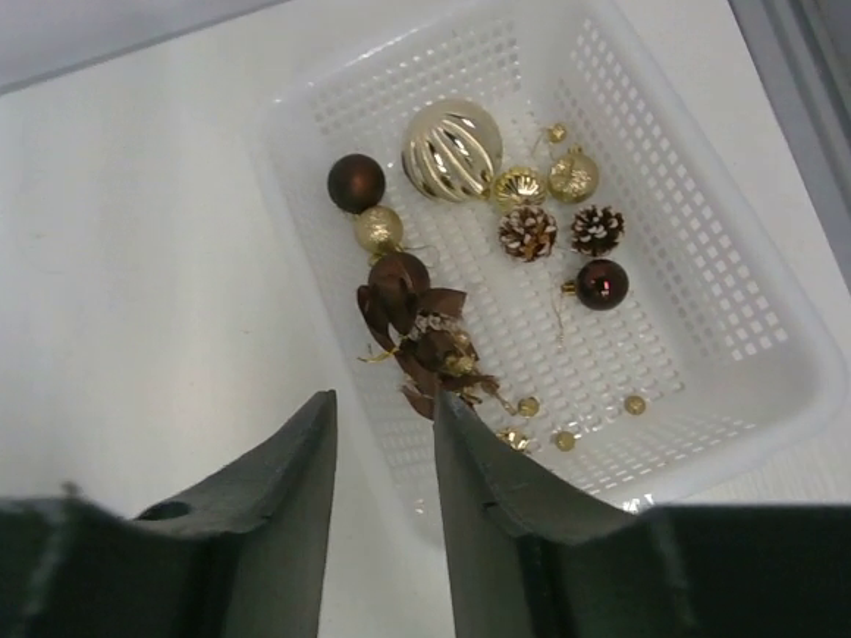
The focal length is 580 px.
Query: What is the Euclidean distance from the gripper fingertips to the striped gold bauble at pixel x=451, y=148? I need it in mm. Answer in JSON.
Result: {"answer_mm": 311}
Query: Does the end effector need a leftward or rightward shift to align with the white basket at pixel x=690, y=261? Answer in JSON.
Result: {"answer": "right"}
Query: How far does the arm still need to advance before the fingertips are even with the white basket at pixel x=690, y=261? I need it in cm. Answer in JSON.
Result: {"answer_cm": 19.3}
